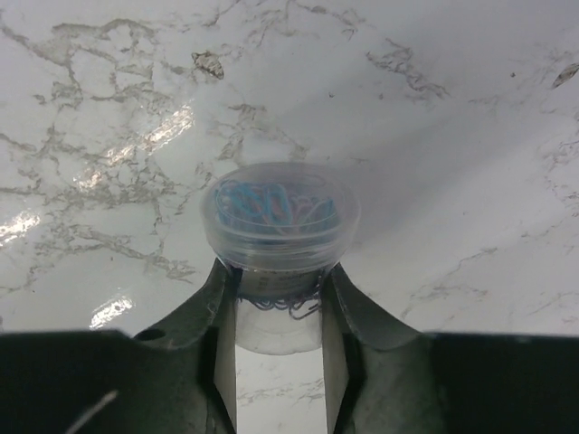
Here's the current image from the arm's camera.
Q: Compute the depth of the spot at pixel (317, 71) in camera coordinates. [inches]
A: 5.4 inches
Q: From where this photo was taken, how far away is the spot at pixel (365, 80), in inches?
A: 5.6 inches
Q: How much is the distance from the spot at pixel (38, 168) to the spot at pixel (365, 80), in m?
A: 0.139 meters
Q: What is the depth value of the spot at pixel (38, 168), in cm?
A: 14.4 centimeters
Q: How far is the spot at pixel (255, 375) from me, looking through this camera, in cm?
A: 22.3 centimeters
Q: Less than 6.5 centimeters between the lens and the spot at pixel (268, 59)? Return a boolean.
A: false
